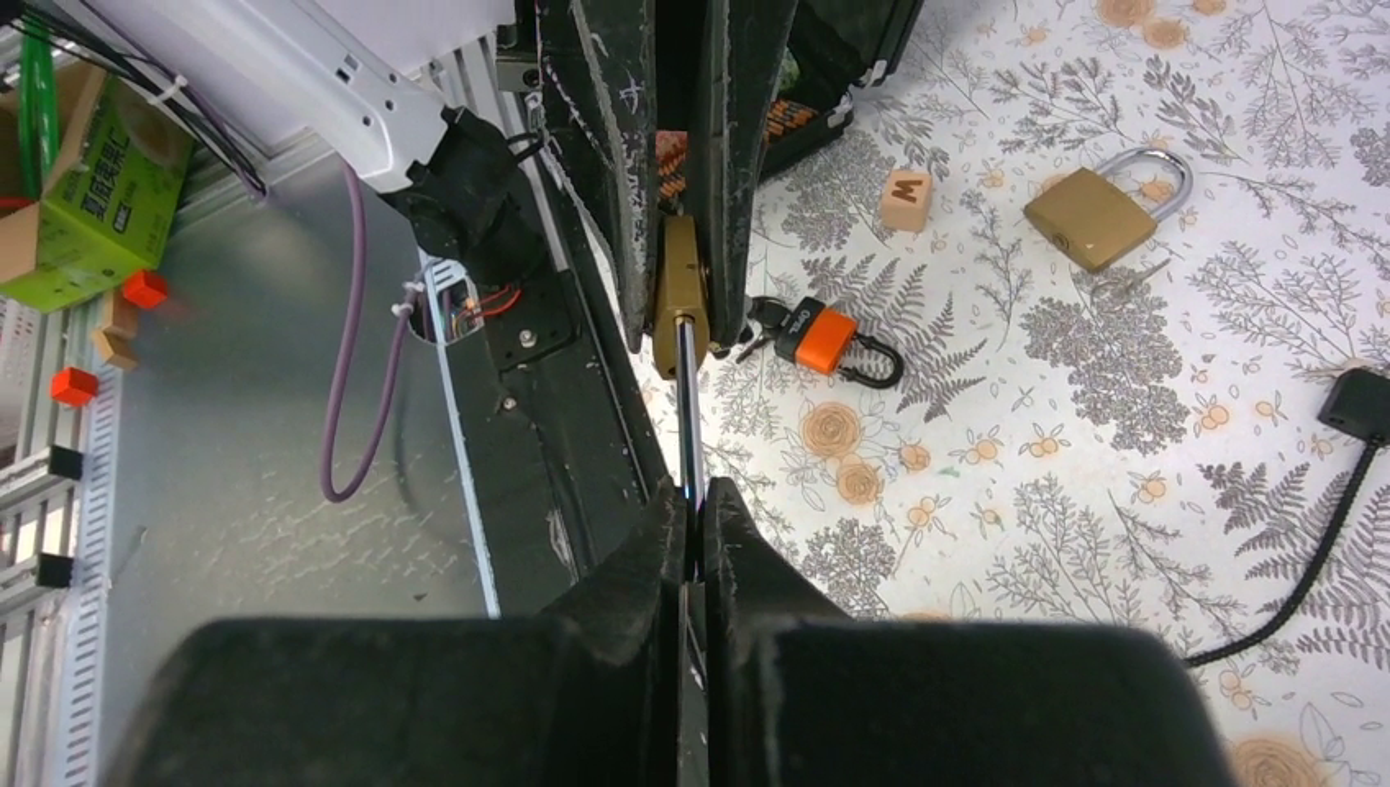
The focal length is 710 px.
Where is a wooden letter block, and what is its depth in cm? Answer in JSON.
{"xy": [905, 197], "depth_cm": 49.8}
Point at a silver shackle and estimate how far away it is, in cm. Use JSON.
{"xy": [689, 410], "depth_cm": 14.7}
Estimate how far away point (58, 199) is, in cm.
63.7
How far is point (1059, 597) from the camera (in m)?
0.403
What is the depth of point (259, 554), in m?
0.563
